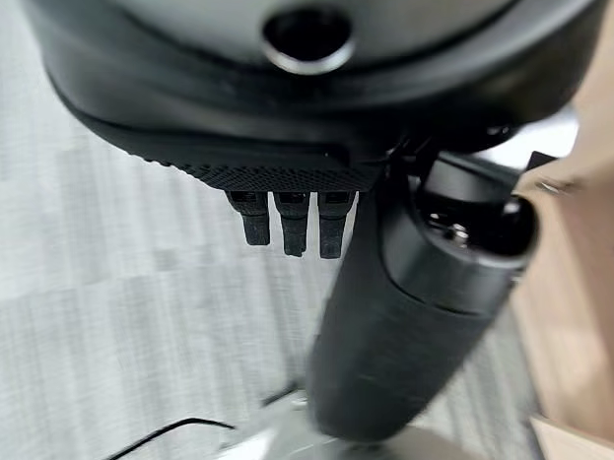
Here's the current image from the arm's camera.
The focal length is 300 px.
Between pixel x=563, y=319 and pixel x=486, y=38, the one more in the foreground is pixel x=486, y=38.
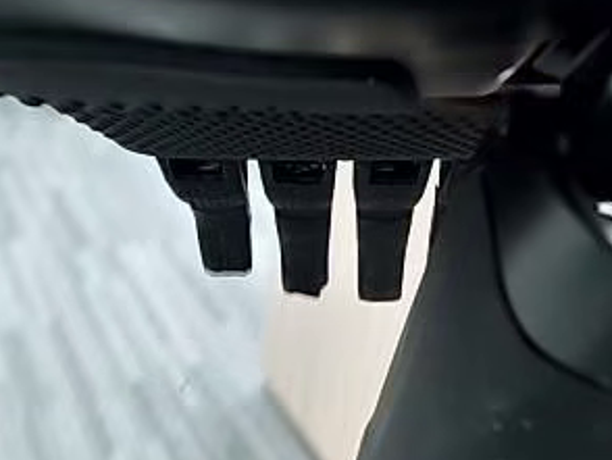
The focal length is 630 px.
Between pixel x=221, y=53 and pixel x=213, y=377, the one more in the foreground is pixel x=221, y=53.
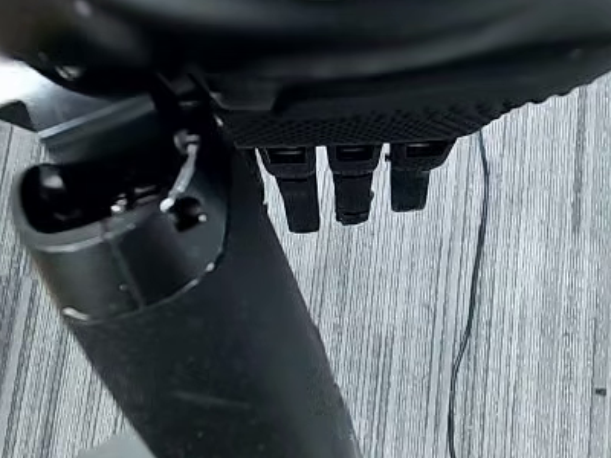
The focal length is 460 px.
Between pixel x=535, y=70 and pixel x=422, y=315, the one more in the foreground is pixel x=535, y=70.
